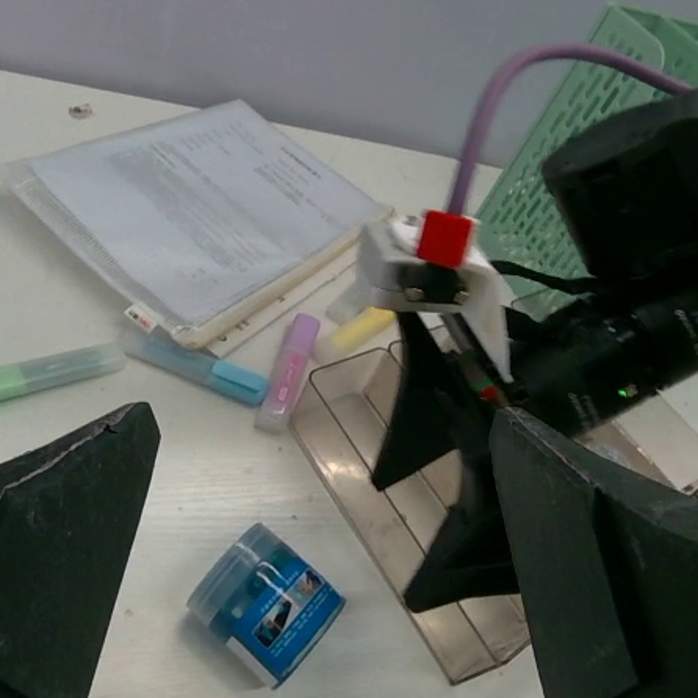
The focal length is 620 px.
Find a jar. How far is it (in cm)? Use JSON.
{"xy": [265, 603], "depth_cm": 33.4}
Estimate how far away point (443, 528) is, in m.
0.270
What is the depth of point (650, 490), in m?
0.092
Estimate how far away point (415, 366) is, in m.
0.319
